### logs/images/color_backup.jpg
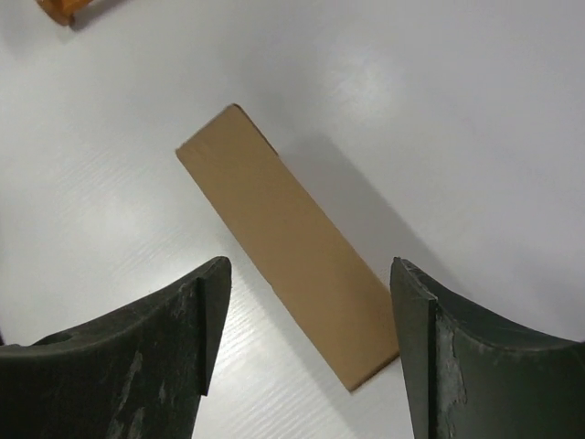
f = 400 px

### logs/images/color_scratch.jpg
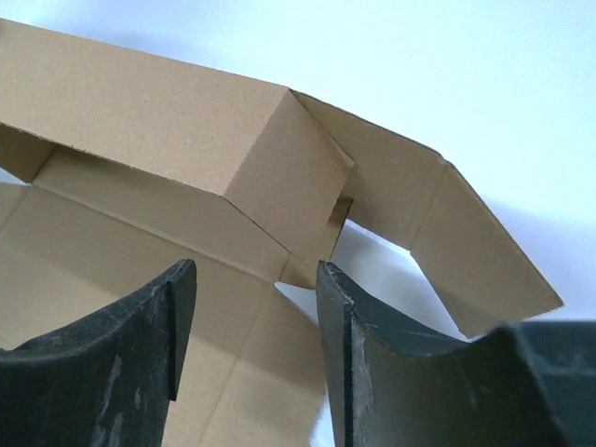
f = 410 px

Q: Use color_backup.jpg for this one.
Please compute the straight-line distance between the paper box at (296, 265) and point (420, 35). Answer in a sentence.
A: The distance is about 24.1cm.
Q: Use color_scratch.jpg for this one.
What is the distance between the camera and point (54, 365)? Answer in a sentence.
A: Point (54, 365) sits about 5.6cm away.
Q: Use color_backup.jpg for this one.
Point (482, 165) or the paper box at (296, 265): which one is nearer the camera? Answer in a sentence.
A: It looks like the paper box at (296, 265) is nearer.
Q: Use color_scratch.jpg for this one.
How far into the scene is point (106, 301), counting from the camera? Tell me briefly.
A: Somewhere near 21.3cm.
